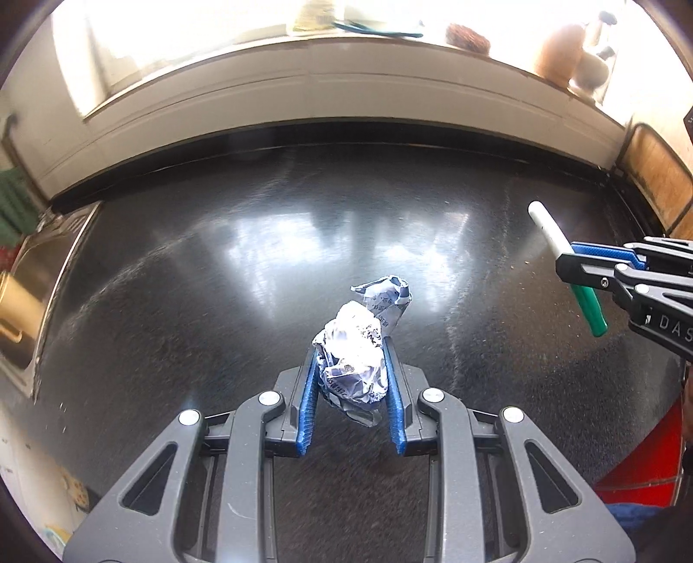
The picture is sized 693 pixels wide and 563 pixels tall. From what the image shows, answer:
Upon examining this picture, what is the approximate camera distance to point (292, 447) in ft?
0.21

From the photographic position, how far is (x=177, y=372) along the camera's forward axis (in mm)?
191

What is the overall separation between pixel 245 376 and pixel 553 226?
0.812ft

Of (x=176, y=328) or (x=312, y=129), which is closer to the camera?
(x=176, y=328)

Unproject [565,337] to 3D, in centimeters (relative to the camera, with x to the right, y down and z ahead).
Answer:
(23.0, 5.9, 20.4)

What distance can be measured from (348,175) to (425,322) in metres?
0.21

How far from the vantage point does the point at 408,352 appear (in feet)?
0.67

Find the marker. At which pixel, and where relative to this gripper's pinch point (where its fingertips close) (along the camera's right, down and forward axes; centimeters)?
[550,228], offset (12.8, -6.8, -0.3)

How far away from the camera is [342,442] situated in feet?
0.55

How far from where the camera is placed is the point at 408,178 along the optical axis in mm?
322

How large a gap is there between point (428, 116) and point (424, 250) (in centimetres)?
24.1

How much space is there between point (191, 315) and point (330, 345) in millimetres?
196

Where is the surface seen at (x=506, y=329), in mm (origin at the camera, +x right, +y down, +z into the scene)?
(148, 45, 213)

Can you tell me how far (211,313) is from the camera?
0.729 feet

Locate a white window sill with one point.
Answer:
[347,87]

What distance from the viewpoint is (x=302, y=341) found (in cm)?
21.0

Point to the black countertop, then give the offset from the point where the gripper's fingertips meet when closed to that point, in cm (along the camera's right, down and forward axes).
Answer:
(260, 260), offset (-8.5, -5.5, 12.2)

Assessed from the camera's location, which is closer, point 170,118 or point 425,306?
point 425,306

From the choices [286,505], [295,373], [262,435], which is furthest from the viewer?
[286,505]

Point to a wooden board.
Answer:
(658,182)

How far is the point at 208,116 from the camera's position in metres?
0.31
